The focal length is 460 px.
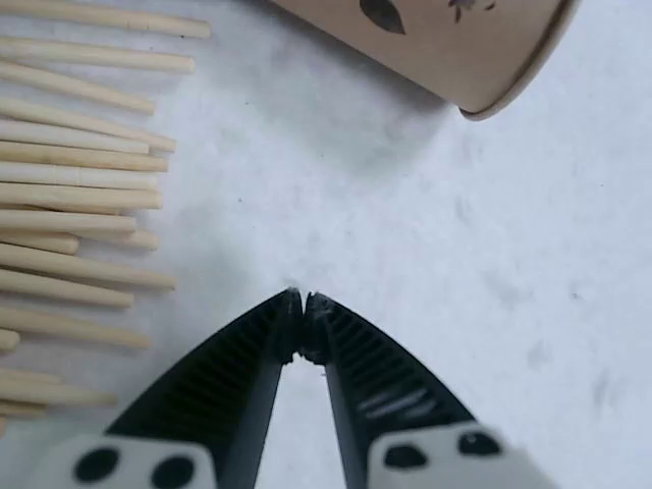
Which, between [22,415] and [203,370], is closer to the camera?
[203,370]

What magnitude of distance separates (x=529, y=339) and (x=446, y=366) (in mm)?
39

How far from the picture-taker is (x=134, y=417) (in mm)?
84

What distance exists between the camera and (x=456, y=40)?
128 millimetres

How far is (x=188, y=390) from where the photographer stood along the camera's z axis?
0.303 feet

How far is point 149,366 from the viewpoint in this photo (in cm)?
14.1

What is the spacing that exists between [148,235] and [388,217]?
0.280 ft

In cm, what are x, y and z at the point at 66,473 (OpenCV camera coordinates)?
(-3.9, 3.6, 7.0)

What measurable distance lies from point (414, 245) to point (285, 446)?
84 mm

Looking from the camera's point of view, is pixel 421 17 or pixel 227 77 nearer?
pixel 421 17

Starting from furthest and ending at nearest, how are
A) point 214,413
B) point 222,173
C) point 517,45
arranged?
point 222,173
point 517,45
point 214,413

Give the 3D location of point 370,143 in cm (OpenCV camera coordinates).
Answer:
(1.9, -3.6, 17.9)

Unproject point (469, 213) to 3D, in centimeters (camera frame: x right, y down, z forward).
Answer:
(6.0, -0.9, 18.6)

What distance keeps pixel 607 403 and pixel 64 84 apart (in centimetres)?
23.2

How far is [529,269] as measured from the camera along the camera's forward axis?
0.189 meters

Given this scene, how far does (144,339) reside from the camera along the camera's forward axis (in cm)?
14.1

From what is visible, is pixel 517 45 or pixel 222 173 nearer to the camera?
pixel 517 45

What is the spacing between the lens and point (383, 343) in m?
0.107

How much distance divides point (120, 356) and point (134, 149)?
64 mm

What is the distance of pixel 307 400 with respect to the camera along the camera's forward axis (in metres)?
0.152

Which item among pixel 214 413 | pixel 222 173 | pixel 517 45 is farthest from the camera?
pixel 222 173

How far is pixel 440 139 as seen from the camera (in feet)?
0.620

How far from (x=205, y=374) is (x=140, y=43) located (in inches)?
4.68
